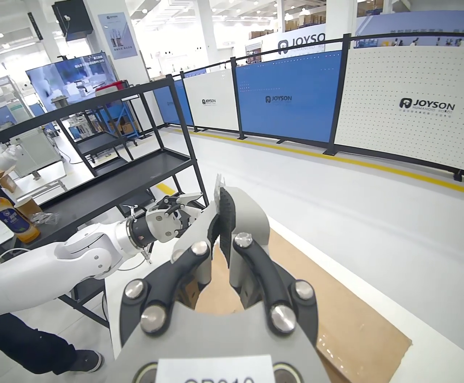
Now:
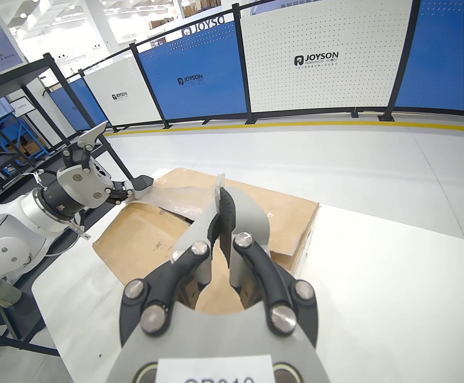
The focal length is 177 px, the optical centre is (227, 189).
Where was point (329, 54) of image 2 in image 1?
[443, 104]
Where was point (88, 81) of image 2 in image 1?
[186, 83]
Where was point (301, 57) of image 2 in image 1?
[409, 100]
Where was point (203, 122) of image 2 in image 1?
[278, 141]
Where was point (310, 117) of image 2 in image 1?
[402, 165]
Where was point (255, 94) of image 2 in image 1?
[344, 126]
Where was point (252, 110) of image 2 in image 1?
[335, 141]
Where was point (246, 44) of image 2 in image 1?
[347, 75]
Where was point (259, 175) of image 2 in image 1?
[324, 217]
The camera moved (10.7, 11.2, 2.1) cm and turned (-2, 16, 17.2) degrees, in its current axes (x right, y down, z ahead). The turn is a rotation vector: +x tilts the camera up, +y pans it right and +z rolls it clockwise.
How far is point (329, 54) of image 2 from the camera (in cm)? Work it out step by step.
Match in image 1: (443, 104)
Lens distortion: too large to triangulate
Estimated depth: about 156.6 cm
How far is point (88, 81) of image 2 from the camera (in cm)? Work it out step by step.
Match in image 1: (186, 83)
Lens distortion: too large to triangulate
Estimated depth: about 244.6 cm
